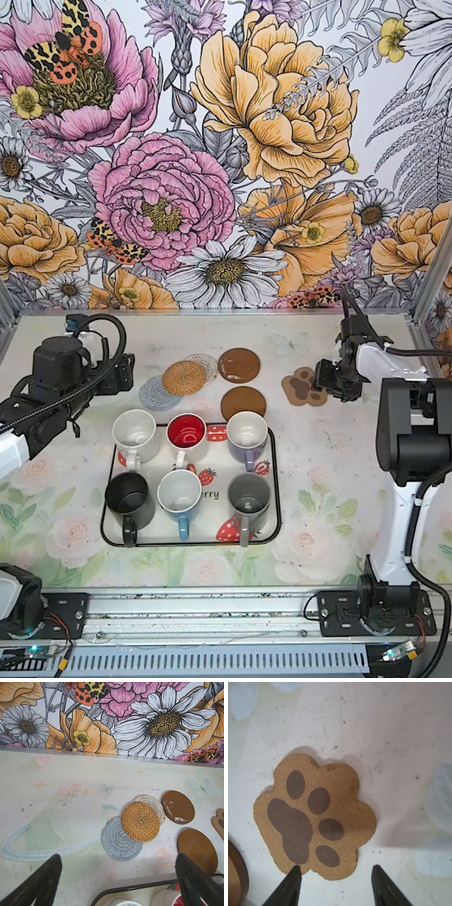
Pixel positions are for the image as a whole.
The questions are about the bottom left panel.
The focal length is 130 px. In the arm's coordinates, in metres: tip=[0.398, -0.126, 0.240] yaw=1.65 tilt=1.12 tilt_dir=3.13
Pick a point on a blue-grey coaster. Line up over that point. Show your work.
Blue-grey coaster: pixel (120, 843)
Where the gripper would land: (99, 881)
Gap right in the picture ≈ 0.047 m
Gap up in the picture ≈ 0.076 m
Picture right, in the arm's axes = (cos(yaw), sin(yaw)) = (cos(1.65), sin(1.65)) = (-0.079, 0.997)
Picture up, in the arm's axes = (-sin(yaw), cos(yaw)) = (-0.997, -0.079)
Move = gap right × picture right + gap up × picture up = 0.047 × (-0.079, 0.997) + 0.076 × (-0.997, -0.079) = (-0.079, 0.041) m
Target = tip + move = (0.398, -0.126) + (-0.079, 0.041) = (0.319, -0.085) m
Length of the move = √((-0.079)² + 0.041²) = 0.089 m
Lined up to begin with (within 0.02 m)? 0.089 ≥ 0.02, so no
